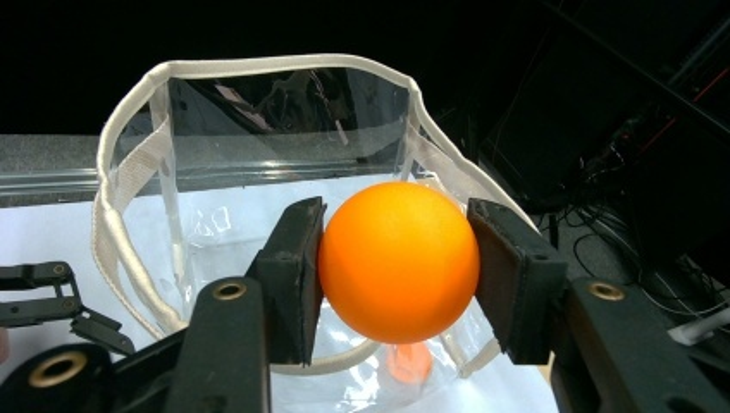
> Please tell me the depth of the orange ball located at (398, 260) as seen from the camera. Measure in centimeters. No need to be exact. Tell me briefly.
About 8 centimetres.
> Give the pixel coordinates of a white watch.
No white watch in view, so I can't say.
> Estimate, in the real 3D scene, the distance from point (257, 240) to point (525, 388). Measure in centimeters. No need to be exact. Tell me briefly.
Around 32 centimetres, point to point.
